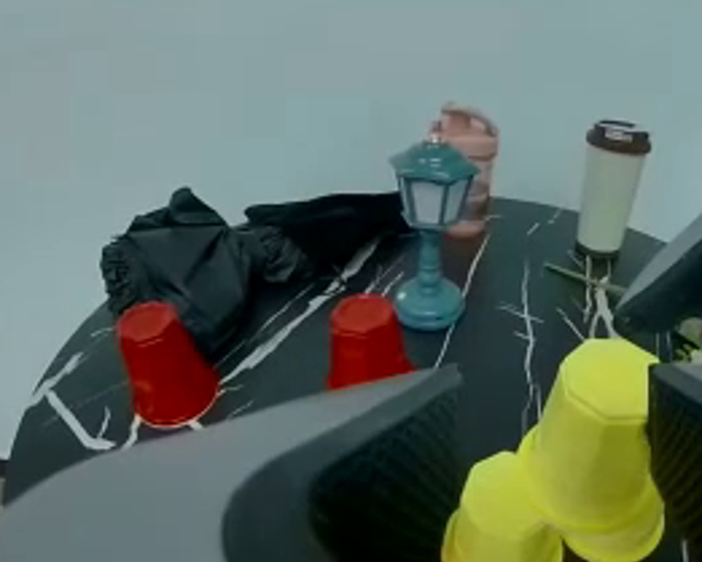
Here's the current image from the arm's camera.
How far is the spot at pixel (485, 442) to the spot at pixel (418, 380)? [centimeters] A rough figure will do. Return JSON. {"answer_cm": 25}
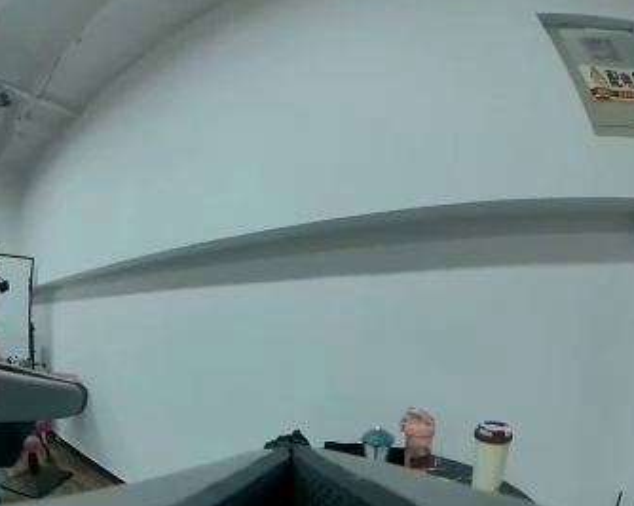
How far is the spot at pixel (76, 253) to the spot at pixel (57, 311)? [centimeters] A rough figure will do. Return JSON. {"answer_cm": 87}
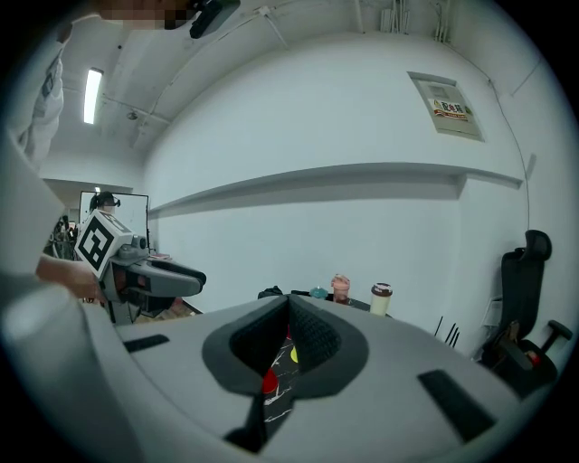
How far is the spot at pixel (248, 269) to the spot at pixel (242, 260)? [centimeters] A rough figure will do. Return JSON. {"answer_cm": 9}
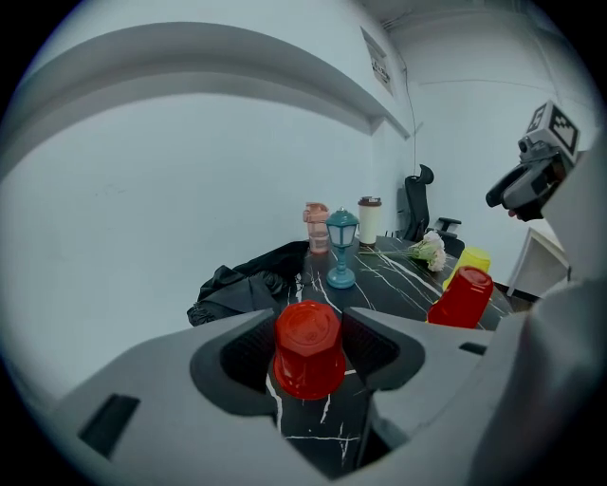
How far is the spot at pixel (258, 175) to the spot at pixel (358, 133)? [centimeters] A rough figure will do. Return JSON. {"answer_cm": 76}
